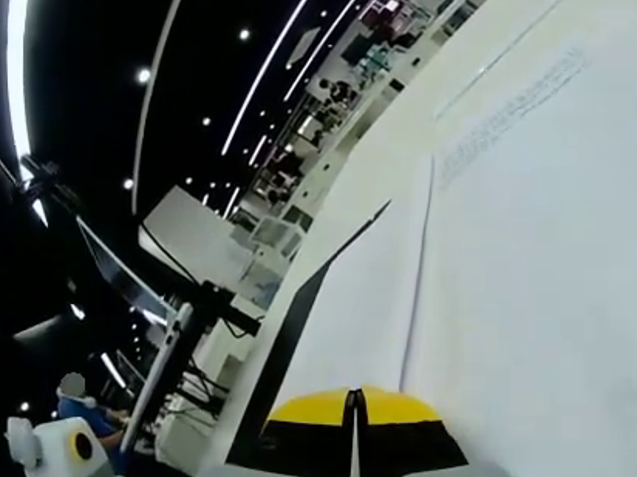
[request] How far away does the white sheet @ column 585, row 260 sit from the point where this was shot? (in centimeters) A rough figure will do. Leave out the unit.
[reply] 7
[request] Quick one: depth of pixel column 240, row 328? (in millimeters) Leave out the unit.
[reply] 647
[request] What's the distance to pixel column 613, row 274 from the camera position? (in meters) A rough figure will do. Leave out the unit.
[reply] 0.06
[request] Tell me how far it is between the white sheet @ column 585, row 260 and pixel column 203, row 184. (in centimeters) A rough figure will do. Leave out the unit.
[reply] 590
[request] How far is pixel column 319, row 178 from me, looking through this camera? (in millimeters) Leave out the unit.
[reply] 2755
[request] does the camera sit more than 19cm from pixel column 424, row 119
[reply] yes
